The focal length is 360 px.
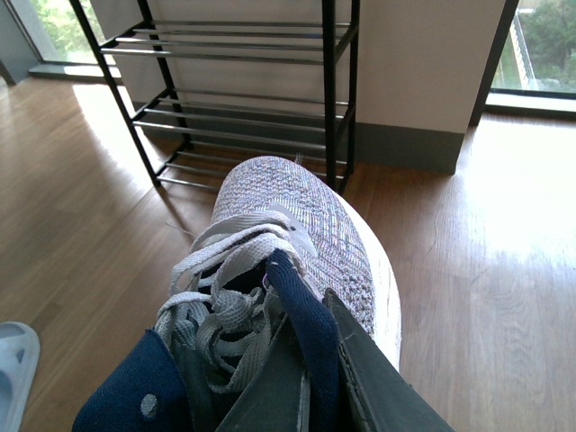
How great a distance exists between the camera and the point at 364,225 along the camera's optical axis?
0.171 m

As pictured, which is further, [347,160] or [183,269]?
[347,160]

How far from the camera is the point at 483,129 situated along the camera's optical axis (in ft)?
3.530

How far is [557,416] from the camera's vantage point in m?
0.526

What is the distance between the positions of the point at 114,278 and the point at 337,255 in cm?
79.2

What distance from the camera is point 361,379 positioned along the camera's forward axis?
0.065 meters

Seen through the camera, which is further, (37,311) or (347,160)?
(347,160)

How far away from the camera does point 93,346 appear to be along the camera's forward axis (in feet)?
2.281

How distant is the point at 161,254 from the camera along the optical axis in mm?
848

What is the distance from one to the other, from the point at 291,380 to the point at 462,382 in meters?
0.618

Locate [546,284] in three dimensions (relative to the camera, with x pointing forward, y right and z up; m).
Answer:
(0.680, 0.495, -0.124)

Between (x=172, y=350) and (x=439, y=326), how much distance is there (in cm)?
63.0

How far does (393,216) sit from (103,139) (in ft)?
3.411

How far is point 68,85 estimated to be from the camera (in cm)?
167.7

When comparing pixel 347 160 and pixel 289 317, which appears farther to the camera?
pixel 347 160

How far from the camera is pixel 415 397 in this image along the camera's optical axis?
62mm

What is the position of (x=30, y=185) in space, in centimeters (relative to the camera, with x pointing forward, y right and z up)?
(111.1, -80.8, 10.8)
